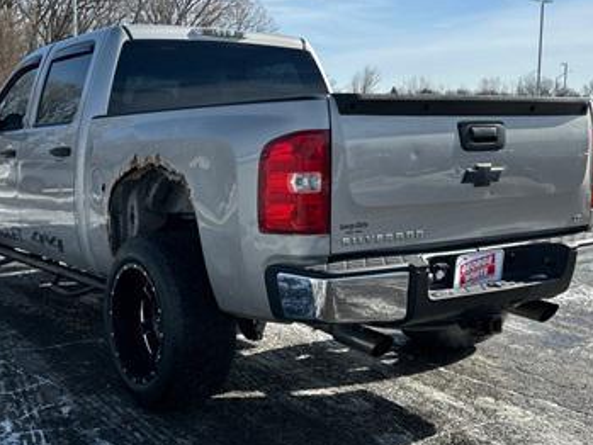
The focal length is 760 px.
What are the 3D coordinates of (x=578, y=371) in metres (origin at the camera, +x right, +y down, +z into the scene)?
(1.75, 0.92, 4.84)

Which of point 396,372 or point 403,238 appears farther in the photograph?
point 396,372

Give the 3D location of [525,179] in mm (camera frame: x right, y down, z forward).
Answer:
(1113, -212, 3770)

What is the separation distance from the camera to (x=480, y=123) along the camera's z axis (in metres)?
3.55

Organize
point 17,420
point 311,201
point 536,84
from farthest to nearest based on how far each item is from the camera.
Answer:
point 536,84, point 17,420, point 311,201

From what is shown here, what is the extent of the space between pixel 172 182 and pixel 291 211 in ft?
3.90

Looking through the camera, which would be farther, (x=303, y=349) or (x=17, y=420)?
(x=303, y=349)

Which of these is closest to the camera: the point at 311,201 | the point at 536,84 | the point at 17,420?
the point at 311,201

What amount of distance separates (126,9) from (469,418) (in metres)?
59.1

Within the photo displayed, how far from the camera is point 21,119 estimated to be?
5.61m

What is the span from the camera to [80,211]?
4581 mm

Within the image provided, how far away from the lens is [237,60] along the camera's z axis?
5.16 m

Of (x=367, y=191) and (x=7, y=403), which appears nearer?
(x=367, y=191)

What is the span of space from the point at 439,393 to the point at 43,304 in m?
3.42

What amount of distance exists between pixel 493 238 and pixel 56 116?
9.86 ft

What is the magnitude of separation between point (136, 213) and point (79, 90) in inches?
42.5

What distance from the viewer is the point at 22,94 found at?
19.0ft

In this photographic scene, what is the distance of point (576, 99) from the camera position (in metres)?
4.09

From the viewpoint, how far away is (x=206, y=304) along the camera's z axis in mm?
3635

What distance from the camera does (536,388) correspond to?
4.49 m

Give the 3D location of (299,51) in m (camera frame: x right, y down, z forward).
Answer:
(0.02, -1.26, 5.60)

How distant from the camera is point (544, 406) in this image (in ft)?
13.7

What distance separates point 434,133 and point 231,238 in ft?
3.30
